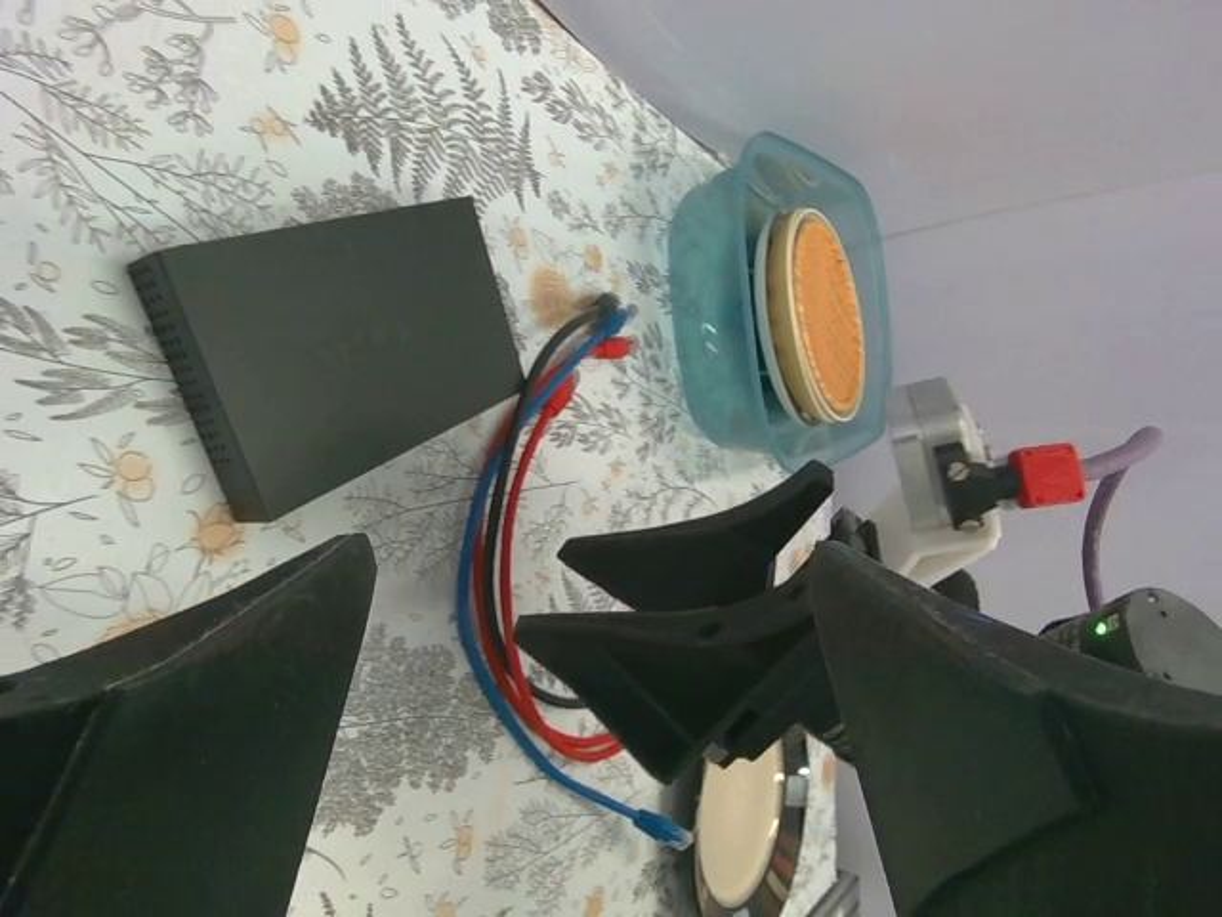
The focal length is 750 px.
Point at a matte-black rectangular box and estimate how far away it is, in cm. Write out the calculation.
Pixel: (329, 344)
Opposite edges: (295, 226), (393, 456)
Apparent span = sqrt((393 - 295)**2 + (456 - 226)**2) = 250 px
Real span ~ 9.8 cm
Distance = focal length * real span / apparent span = 750 * 9.8 / 250 = 29.4 cm
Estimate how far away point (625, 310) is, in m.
0.498
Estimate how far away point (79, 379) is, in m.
0.245
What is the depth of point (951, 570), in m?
0.235
